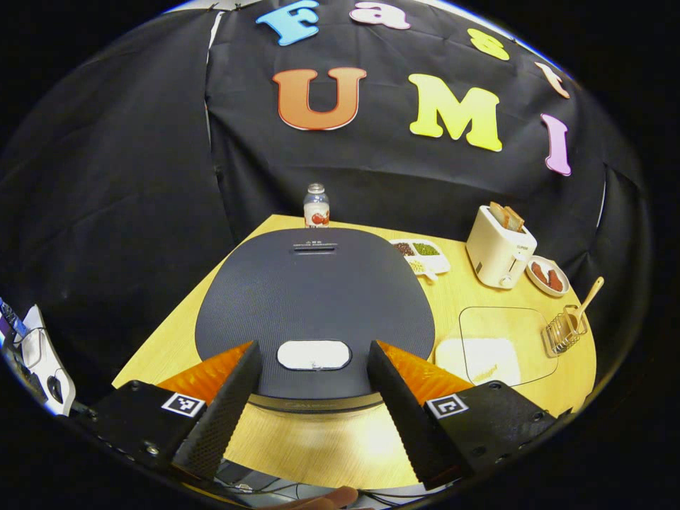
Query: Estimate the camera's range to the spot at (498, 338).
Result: 37.6 cm.
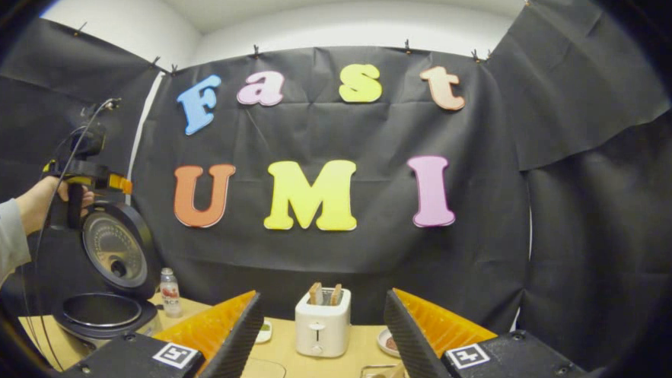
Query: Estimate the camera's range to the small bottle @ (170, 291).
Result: 58.6 cm.
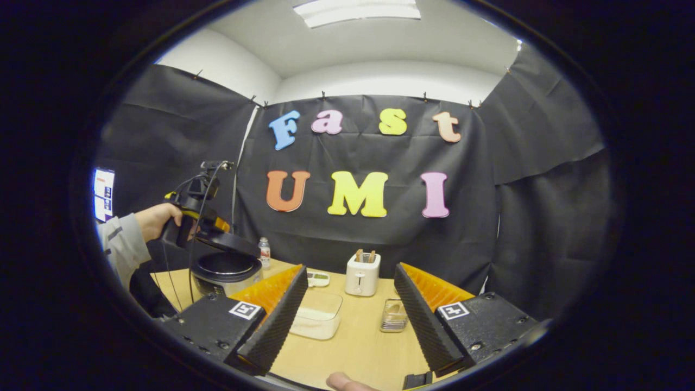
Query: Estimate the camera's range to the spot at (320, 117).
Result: 116.6 cm.
